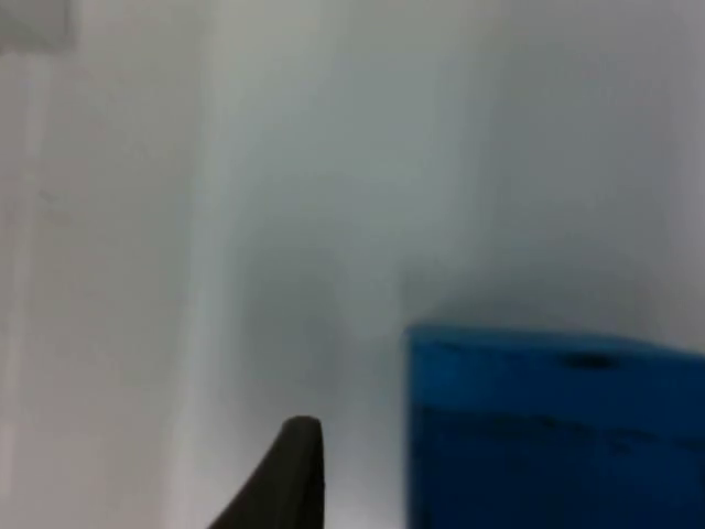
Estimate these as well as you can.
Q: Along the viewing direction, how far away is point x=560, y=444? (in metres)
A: 0.11m
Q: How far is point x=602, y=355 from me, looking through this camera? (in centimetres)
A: 11cm
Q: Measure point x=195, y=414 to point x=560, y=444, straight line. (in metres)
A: 0.09m
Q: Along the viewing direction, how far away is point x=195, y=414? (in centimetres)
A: 17cm
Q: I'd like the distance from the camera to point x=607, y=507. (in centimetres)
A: 11cm
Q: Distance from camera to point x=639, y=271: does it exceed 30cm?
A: no
